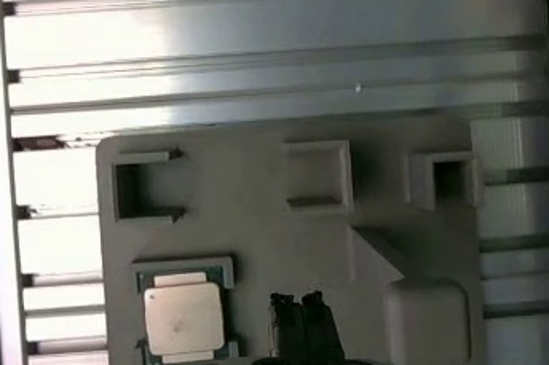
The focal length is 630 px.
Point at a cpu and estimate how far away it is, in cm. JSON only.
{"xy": [184, 322], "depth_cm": 34.7}
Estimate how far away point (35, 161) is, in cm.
36.8
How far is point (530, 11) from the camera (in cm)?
37.4
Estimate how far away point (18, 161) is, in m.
0.367
